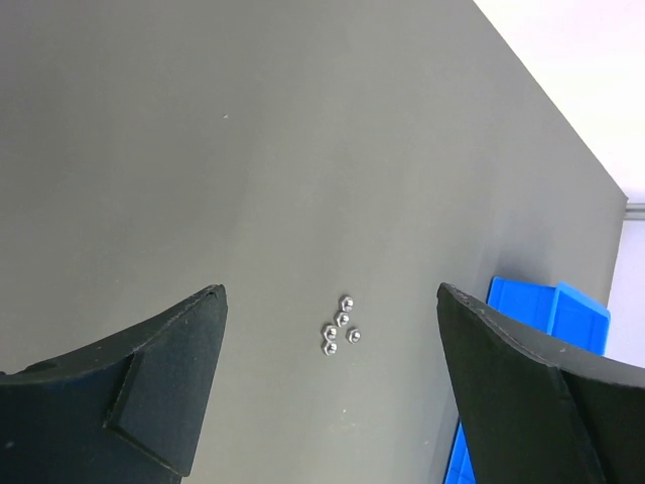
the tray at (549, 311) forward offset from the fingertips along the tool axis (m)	0.151
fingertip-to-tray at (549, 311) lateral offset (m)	0.254 to the right
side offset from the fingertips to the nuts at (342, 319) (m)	0.012 to the right
